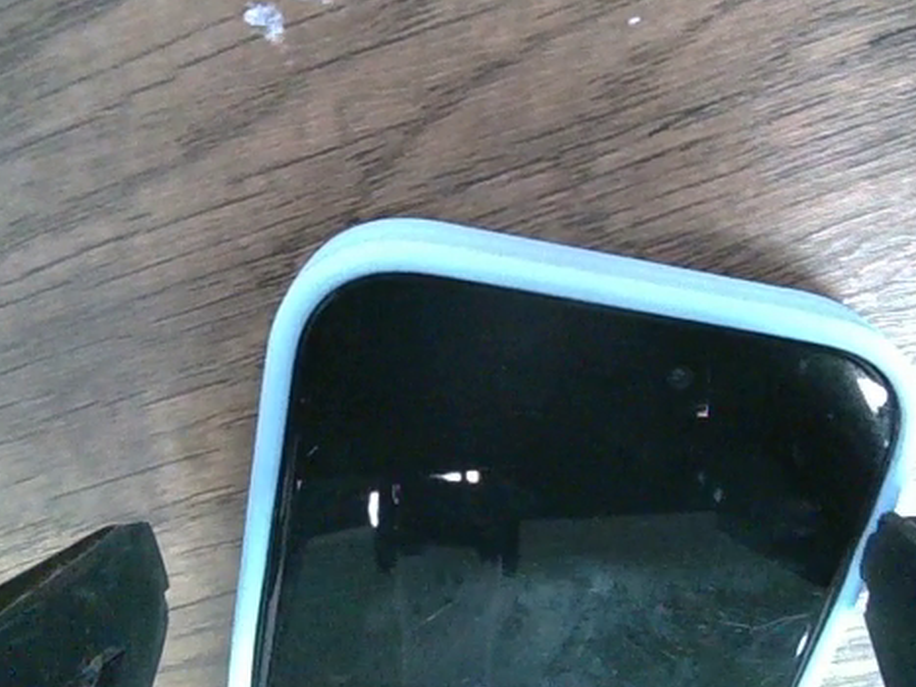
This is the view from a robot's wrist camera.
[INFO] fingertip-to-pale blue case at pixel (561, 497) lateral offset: right: 0.2 inches
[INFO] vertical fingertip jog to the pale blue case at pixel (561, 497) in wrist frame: up: 0.4 inches
